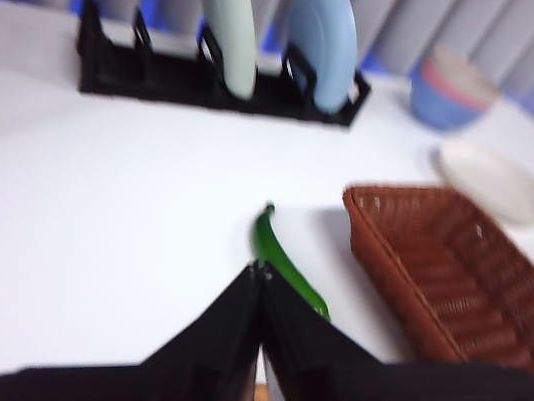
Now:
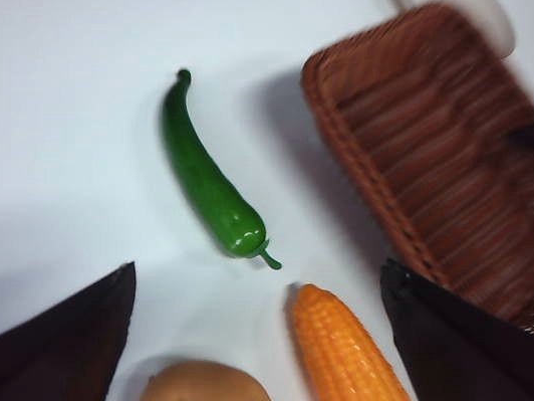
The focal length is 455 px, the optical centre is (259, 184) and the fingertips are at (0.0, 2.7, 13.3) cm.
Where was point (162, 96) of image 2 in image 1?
[254, 218]
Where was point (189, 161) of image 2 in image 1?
[271, 257]
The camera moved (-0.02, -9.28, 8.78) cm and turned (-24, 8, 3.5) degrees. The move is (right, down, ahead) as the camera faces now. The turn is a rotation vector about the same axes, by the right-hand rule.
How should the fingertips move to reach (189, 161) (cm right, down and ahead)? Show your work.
Same point in image 1: (271, 257)
Lens distortion: small
With the camera's turn undone = (271, 257) rotated by (24, -8, -3.5) degrees = (204, 64)
Parallax in y = 64 - 161 = -97 px
Pixels from centre = 64 - 184 = -120 px
Depth = (focal length * move down - pixels from centre * move ahead) / parallax = (455 * (-9.28) - (-120) * 8.78) / (-97) = (-4222.4 - (-1053.6)) / (-97) = -3168.8 / (-97) = 32.7 cm
Right of the camera = (x - centre x) * depth / focal length = (189 - 259) * 32.7 / 455 = -5.0 cm
Down from the camera = (y - centre y) * depth / focal length = (161 - 184) * 32.7 / 455 = -1.7 cm
From the fingertips = (right, down, depth) - fingertips = (-5.0, -1.7, 32.7) - (0.0, 2.7, 13.3) = (-5.0, -4.4, 19.4) cm
Would the fingertips close on that exact spot? no
